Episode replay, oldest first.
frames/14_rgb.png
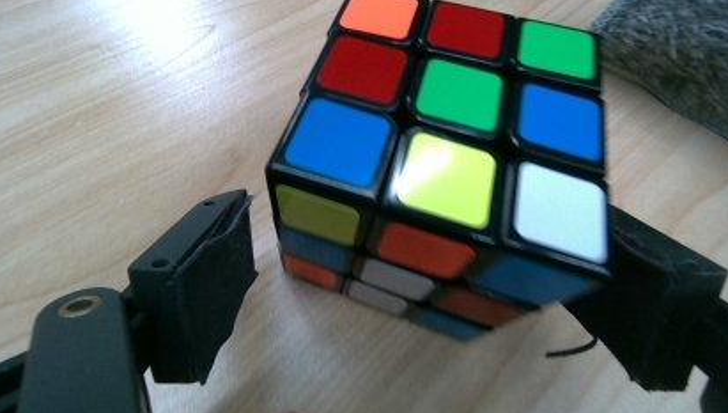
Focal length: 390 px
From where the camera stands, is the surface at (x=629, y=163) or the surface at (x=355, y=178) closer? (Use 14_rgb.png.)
surface at (x=355, y=178)
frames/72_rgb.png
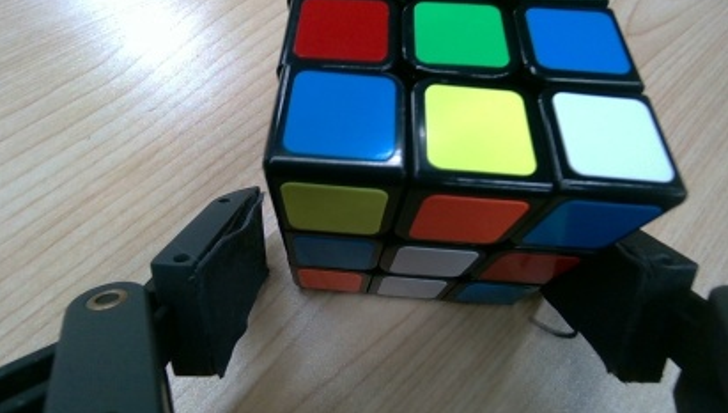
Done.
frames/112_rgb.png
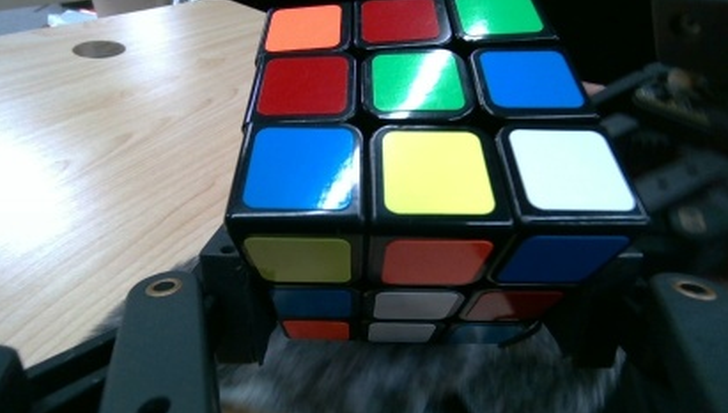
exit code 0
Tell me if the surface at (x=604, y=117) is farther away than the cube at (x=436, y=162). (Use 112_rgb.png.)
Yes
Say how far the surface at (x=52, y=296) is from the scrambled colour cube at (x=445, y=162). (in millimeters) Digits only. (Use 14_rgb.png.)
112
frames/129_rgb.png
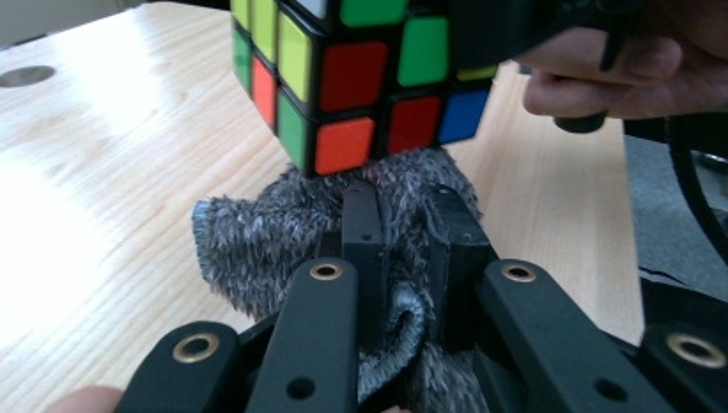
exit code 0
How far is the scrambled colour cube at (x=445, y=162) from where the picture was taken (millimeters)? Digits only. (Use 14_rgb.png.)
64
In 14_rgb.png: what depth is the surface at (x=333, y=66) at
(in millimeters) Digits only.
67
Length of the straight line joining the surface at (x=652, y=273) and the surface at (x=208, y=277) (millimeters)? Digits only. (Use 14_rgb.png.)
77
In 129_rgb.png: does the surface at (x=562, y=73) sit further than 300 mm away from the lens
No
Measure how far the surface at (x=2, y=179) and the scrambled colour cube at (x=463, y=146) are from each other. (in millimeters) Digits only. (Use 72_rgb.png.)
139
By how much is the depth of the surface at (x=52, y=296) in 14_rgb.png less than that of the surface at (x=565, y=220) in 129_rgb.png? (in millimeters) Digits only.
124
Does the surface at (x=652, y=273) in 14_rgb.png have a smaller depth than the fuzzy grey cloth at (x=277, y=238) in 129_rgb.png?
Yes
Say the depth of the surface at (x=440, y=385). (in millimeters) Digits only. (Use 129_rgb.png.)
84
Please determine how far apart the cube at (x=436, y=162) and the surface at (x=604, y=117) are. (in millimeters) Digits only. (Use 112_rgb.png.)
135
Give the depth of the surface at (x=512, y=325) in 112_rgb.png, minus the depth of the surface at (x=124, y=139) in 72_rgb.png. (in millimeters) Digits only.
-30
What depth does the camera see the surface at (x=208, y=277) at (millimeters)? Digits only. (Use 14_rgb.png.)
71
